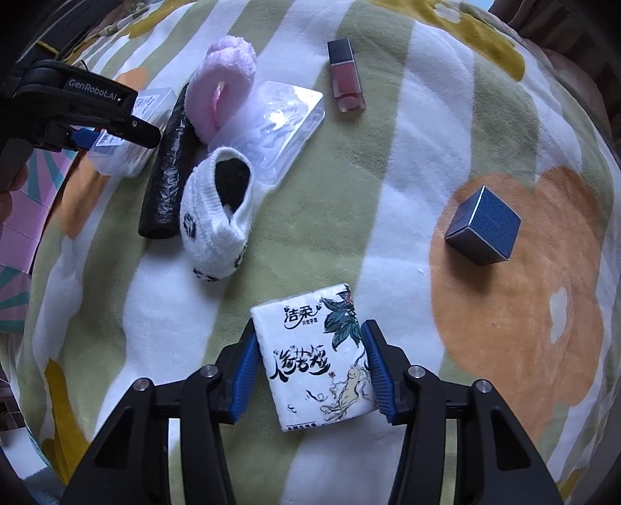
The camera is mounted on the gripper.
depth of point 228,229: 3.8 in
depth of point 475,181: 4.8 in
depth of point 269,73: 5.6 in
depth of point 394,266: 4.5 in
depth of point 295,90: 5.2 in
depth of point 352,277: 4.5 in
